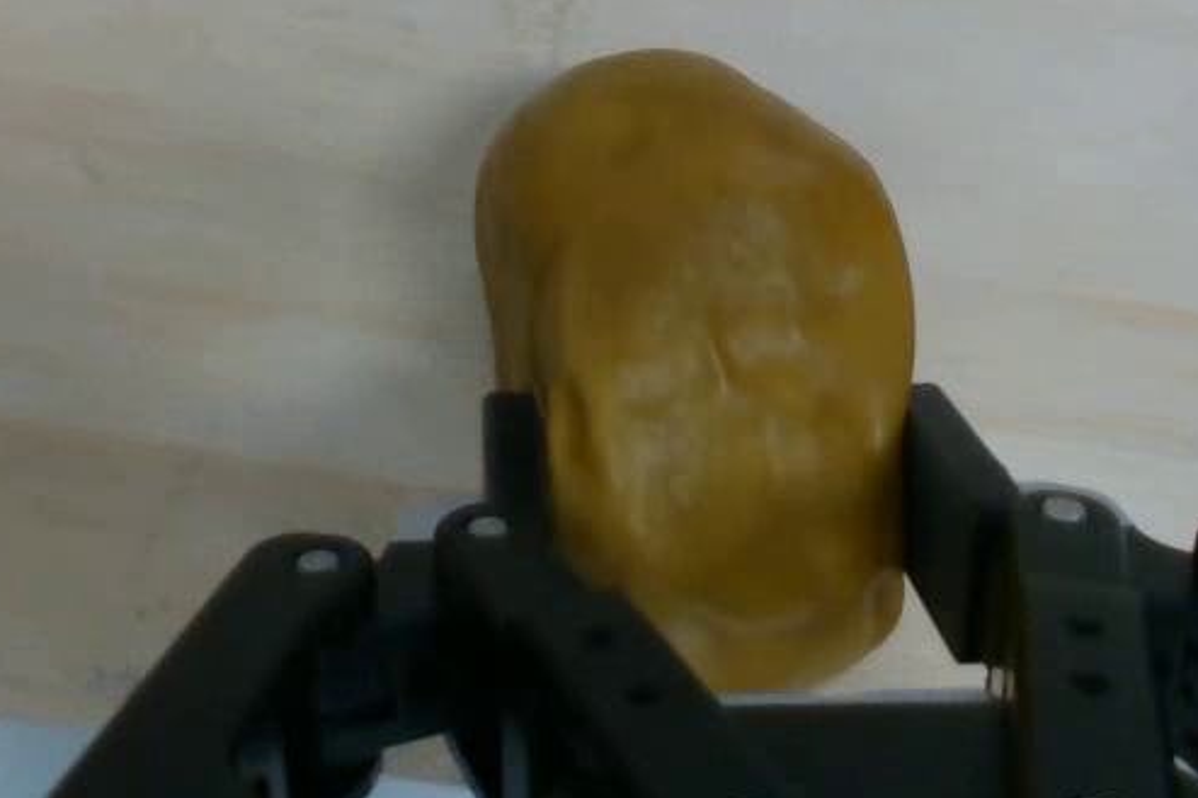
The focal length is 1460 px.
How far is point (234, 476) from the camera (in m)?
0.225
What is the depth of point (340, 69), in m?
0.234
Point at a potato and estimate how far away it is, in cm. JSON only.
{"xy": [694, 258], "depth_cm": 17.2}
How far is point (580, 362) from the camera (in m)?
0.167
